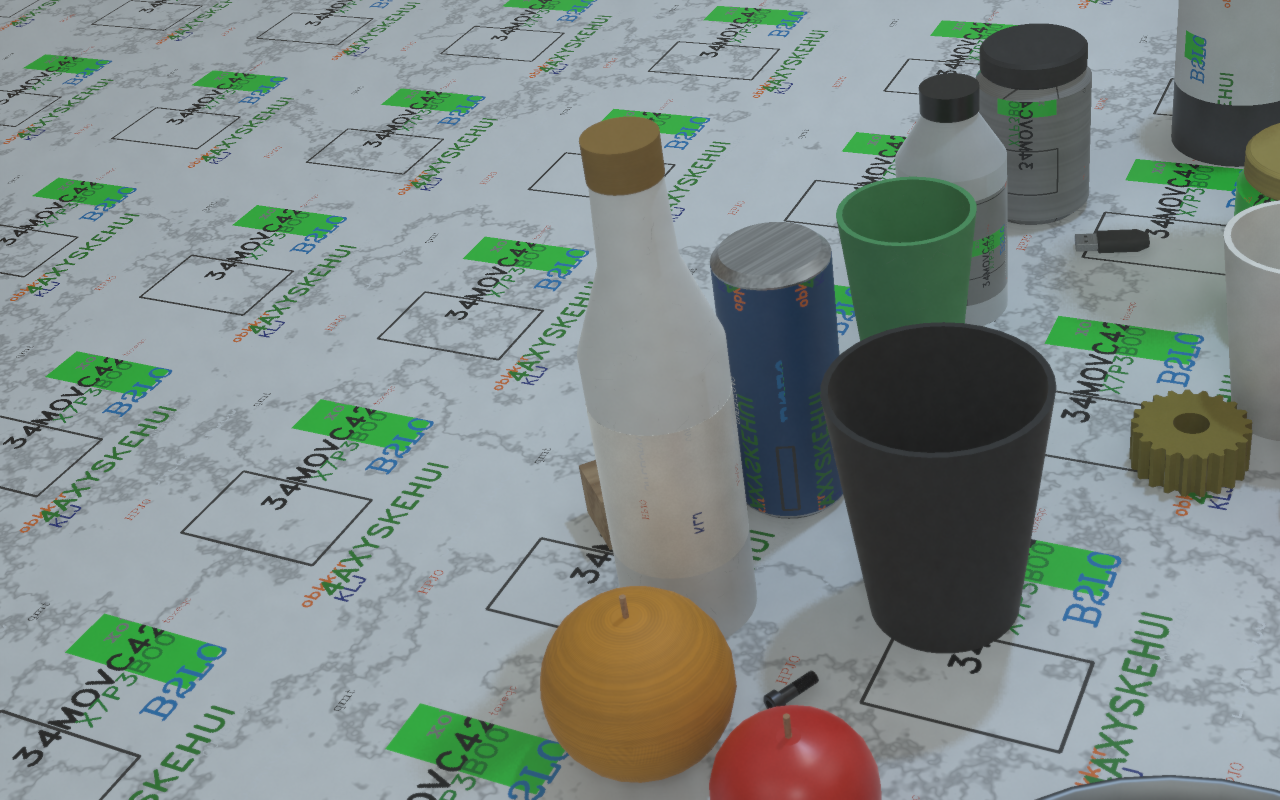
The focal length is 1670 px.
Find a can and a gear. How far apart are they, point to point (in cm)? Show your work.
Can: pixel (780, 362), depth ≈ 72.7 cm
Gear: pixel (1190, 443), depth ≈ 75.5 cm
Difference in the image plane ≈ 19.1 cm
Depth difference = 75.5 - 72.7 = 2.8 cm
Total distance = sqrt(difference in the image plane^2 + depth difference^2) = sqrt(19.1^2 + 2.8^2) = 19.3 cm
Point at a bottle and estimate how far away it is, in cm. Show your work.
Location: (660, 390)
Edges: (583, 388), (729, 370)
Apparent size = sqrt((729 - 583)^2 + (388 - 370)^2) = 147 px
Real size ≈ 5.8 cm
Distance = focal length * real size / apparent size = 1670 * 5.8 / 147 = 65.9 cm
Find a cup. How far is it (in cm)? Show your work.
Location: (907, 268)
Edges: (845, 264), (972, 242)
Apparent size = sqrt((972 - 845)^2 + (264 - 242)^2) = 129 px
Real size ≈ 6.1 cm
Distance = focal length * real size / apparent size = 1670 * 6.1 / 129 = 79.0 cm
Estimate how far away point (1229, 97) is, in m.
0.97
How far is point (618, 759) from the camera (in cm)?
62.9
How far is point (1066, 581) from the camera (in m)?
0.72
